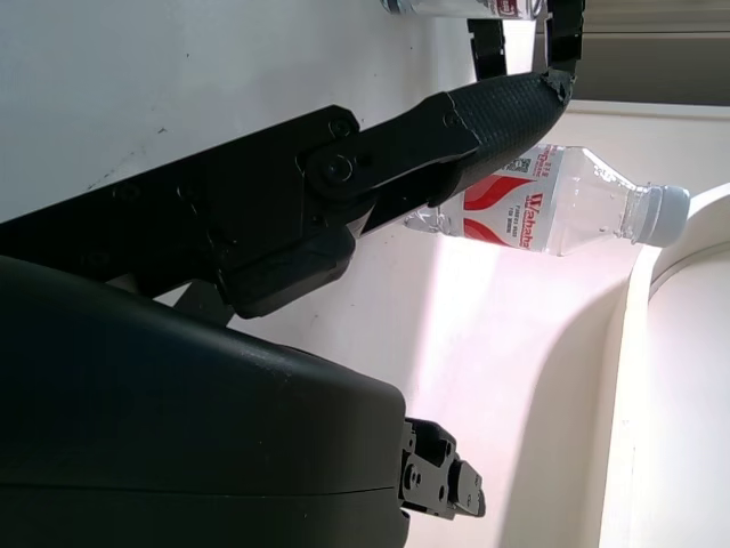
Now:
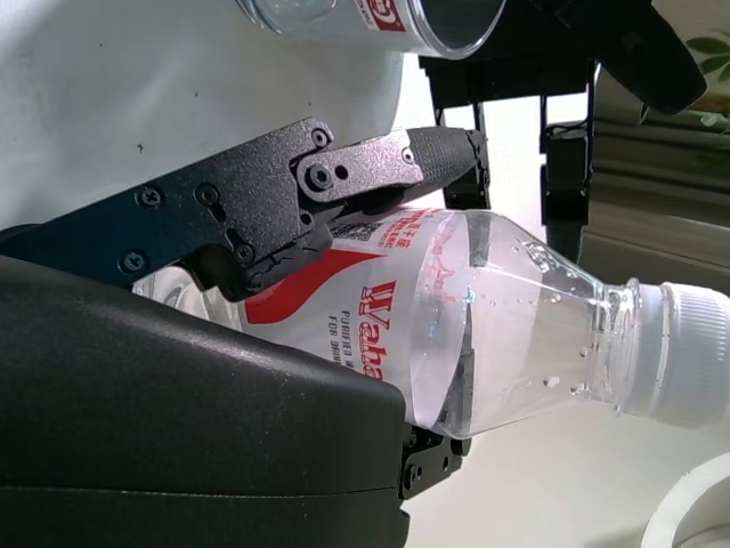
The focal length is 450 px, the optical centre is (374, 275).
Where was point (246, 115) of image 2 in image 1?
[388, 72]
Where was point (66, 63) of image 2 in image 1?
[337, 85]
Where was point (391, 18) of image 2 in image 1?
[510, 7]
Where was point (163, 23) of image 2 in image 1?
[358, 36]
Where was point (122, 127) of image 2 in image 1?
[355, 110]
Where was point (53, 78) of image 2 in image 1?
[335, 97]
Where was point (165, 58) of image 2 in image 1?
[361, 58]
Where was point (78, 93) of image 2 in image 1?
[342, 100]
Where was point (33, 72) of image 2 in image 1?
[331, 98]
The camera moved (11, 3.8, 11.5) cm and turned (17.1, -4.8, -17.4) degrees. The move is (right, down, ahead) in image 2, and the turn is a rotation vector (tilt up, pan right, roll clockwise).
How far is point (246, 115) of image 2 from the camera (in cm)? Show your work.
In image 1: (388, 72)
Lens distortion: small
Corrected for the turn = (388, 72) rotated by (-17.1, 4.8, 17.4) degrees = (460, 233)
Parallax in x = 460 − 246 = 214 px
Pixels from centre = 460 − 374 = 86 px
Depth = (focal length × move right − pixels from centre × move ahead) / parallax = (450 × 11 − 86 × 11.5) / 214 = (4950 − 989) / 214 = 3961 / 214 = 18.5 cm
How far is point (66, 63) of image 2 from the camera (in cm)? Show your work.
In image 1: (337, 85)
Lens distortion: small
Corrected for the turn = (337, 85) rotated by (-17.1, 4.8, 17.4) degrees = (411, 231)
Parallax in x = 411 − 66 = 345 px
Pixels from centre = 411 − 374 = 37 px
Depth = (focal length × move right − pixels from centre × move ahead) / parallax = (450 × 11 − 37 × 11.5) / 345 = (4950 − 425.5) / 345 = 4524.5 / 345 = 13.1 cm
